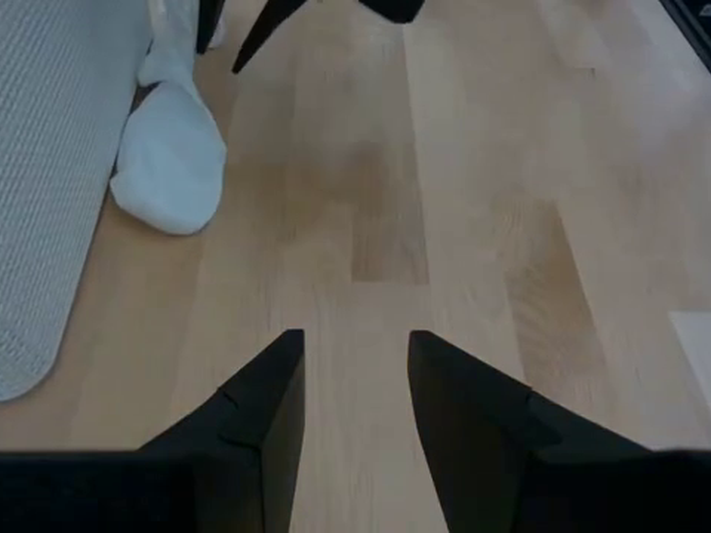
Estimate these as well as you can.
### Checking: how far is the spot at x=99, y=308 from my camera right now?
Around 24.3 cm.

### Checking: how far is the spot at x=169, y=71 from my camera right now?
Around 33.5 cm.

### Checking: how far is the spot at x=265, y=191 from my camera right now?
Around 30.0 cm.

